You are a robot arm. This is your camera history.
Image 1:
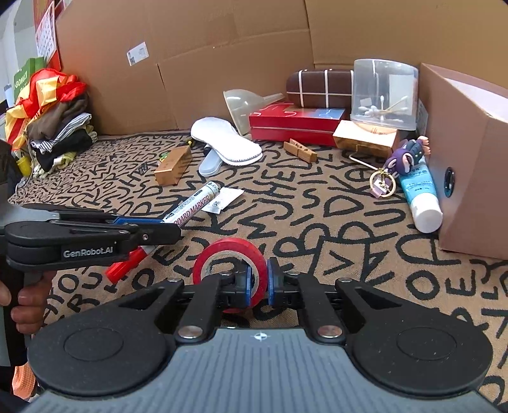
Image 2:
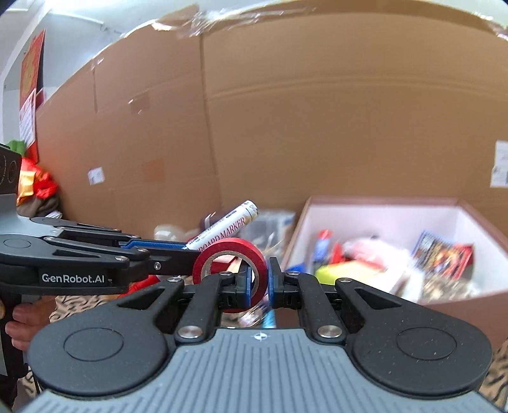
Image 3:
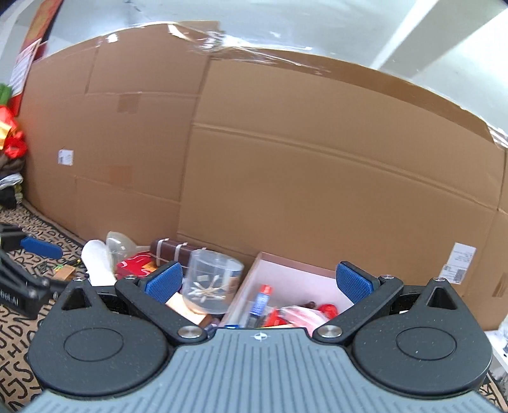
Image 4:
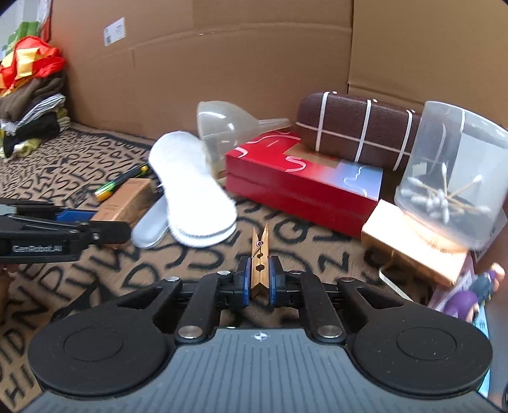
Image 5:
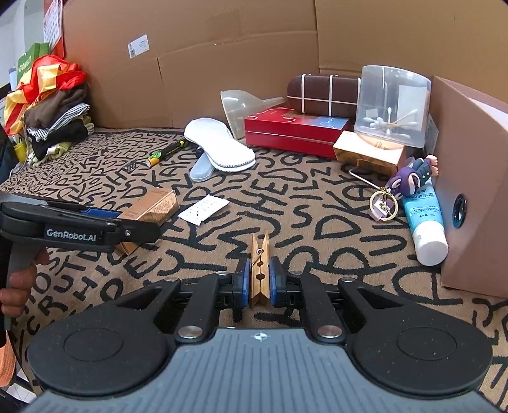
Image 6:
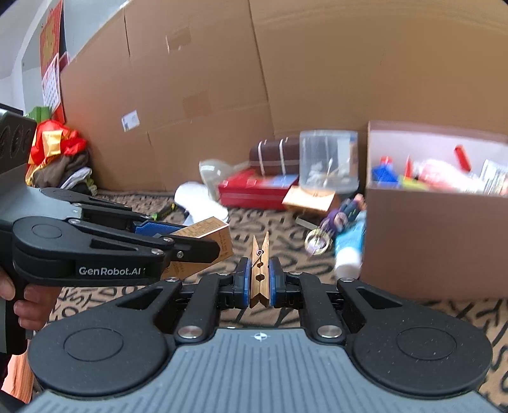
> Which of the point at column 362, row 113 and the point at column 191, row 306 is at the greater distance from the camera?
point at column 362, row 113
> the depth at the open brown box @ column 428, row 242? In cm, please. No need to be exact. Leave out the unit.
15
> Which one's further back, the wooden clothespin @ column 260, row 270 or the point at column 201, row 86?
point at column 201, row 86
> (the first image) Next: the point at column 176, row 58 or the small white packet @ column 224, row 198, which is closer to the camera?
small white packet @ column 224, row 198
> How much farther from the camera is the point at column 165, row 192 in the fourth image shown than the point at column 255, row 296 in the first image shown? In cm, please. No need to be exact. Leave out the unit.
12
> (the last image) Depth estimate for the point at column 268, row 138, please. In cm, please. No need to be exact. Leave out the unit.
46
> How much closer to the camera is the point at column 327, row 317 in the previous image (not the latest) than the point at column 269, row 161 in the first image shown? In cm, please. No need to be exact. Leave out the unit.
26
